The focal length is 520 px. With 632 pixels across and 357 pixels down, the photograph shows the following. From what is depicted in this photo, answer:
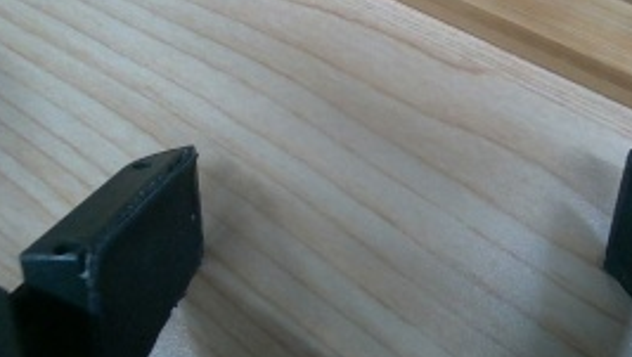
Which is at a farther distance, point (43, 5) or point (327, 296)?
point (43, 5)

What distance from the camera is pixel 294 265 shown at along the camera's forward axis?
10.2cm

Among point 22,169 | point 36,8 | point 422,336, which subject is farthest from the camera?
point 36,8

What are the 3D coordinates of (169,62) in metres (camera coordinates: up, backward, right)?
(0.028, -0.125, -0.035)

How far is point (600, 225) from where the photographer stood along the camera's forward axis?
0.10 meters

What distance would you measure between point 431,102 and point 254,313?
0.195 ft

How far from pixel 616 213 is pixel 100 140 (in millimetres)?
107

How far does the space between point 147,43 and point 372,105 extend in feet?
0.19

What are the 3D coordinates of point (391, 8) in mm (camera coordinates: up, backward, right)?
(43, -128, 19)

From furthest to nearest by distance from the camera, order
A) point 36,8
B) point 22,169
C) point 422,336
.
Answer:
point 36,8 → point 22,169 → point 422,336

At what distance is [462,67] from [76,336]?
9.5 cm

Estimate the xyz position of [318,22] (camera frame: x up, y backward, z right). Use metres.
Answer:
(0.039, -0.128, 0.001)

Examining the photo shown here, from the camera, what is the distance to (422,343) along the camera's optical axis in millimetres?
94

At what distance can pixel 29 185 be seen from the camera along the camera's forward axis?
11.4cm

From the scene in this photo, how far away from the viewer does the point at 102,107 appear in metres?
0.12

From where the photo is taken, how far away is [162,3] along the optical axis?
5.27 inches

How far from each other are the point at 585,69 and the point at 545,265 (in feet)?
0.15

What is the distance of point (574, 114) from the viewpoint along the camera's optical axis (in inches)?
4.39

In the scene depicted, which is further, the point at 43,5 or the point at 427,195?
the point at 43,5

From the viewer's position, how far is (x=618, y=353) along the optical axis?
0.09 meters

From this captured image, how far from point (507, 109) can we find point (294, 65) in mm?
51

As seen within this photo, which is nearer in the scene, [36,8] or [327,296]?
[327,296]

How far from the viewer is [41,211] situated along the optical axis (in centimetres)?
11.1
